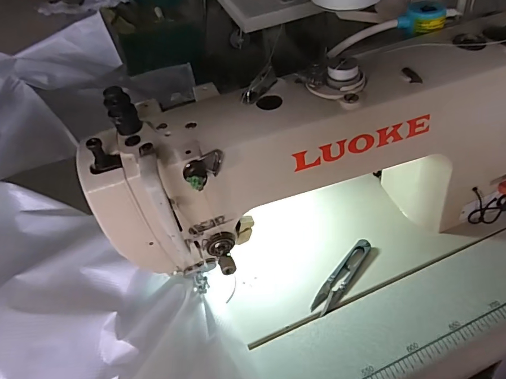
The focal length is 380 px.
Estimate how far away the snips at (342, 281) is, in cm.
43.2
